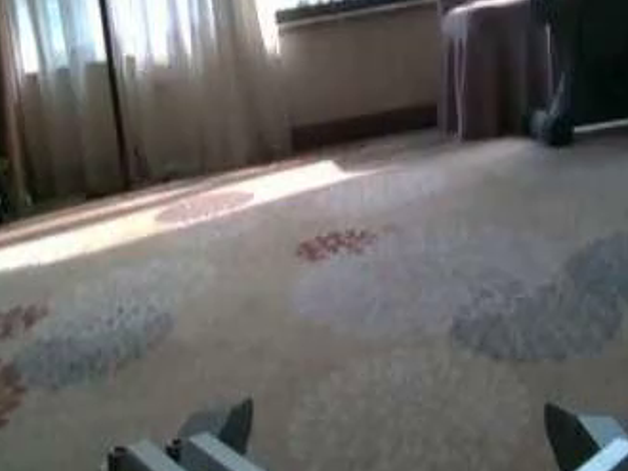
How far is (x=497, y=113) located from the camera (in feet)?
8.026

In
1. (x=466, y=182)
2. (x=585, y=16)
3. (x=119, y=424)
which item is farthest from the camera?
(x=585, y=16)

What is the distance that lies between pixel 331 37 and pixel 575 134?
1.206 metres

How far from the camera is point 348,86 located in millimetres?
2905

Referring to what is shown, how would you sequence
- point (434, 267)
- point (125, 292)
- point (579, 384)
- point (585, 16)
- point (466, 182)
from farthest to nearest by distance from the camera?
point (585, 16) → point (466, 182) → point (125, 292) → point (434, 267) → point (579, 384)

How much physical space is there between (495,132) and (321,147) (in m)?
0.846

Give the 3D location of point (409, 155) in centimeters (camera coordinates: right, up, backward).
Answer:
(36.9, 22.8, -233.4)

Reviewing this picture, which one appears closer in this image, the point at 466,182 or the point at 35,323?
the point at 35,323

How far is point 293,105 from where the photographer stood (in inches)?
115.24

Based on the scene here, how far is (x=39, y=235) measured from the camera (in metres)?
2.163

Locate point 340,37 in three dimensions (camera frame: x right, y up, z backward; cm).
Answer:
(13.3, 69.3, -288.1)

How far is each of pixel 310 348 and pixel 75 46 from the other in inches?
86.40

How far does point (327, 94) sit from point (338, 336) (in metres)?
1.960

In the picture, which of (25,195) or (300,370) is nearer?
(300,370)

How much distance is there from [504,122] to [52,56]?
77.35 inches

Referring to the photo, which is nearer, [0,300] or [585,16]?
[0,300]

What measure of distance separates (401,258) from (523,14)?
139.3cm

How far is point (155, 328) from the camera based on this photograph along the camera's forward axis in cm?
122.6

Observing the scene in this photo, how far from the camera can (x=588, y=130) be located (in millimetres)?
2170

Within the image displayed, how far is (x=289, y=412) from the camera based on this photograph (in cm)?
86.9

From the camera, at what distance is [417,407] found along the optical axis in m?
0.820

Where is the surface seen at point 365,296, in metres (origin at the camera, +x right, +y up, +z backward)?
(0.102, -0.087, -1.183)

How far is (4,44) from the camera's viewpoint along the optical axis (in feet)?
8.843
